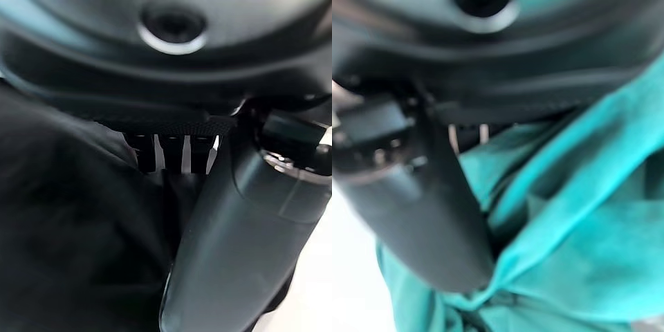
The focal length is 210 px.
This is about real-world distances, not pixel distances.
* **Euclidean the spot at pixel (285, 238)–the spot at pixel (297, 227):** 0.5 cm
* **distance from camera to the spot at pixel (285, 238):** 5.8 cm
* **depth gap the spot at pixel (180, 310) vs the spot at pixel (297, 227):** 3.0 cm
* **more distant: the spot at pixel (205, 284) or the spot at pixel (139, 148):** the spot at pixel (139, 148)
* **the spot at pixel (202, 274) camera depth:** 7.2 cm
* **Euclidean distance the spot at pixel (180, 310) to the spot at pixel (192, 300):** 1.0 cm
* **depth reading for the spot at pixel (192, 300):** 8.0 cm
